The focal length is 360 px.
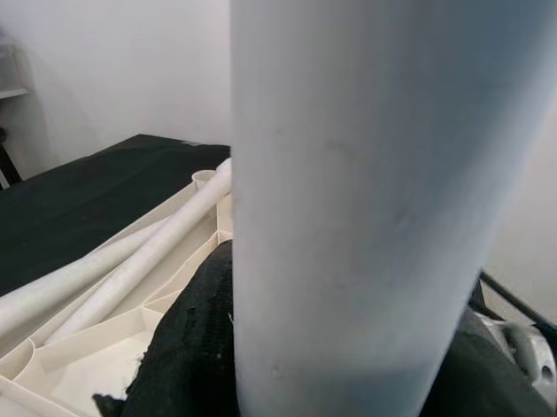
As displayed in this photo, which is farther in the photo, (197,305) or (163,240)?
(163,240)

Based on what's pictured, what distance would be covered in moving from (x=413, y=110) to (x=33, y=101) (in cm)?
120.5

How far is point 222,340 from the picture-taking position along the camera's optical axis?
0.062m

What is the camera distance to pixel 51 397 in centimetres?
28.8

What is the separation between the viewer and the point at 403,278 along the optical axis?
0.054 metres

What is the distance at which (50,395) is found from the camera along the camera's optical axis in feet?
0.953

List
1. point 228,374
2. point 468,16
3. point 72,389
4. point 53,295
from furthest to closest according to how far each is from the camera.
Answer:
point 53,295, point 72,389, point 228,374, point 468,16

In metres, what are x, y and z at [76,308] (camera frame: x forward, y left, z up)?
(0.371, 0.210, -0.104)

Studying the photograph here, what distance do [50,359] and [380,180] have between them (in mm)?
367

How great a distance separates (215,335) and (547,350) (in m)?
0.248

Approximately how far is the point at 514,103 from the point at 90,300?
0.417 metres

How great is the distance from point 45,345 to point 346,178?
1.215 ft

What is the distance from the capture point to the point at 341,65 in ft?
0.139

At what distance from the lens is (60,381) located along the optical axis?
11.91 inches

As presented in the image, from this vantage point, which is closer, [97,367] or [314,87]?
[314,87]

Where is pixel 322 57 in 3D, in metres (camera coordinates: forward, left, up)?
(0.043, -0.005, 0.018)

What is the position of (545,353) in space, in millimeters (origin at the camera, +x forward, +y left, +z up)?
(219, -165, -90)

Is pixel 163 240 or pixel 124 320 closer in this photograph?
pixel 124 320

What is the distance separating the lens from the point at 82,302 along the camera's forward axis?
1.243 ft

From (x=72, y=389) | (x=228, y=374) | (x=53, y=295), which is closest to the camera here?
(x=228, y=374)

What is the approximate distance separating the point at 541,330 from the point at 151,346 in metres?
0.264

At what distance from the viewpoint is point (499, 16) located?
1.51 inches

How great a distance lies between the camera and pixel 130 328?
34.4 centimetres
